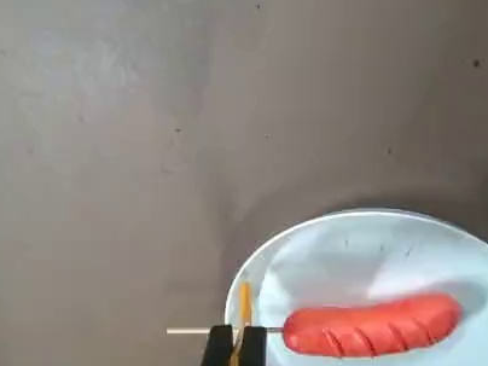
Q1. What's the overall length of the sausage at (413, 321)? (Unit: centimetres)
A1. 9.6 centimetres.

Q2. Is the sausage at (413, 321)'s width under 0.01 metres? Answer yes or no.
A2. No.

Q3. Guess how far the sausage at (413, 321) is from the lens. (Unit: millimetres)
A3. 254 millimetres.

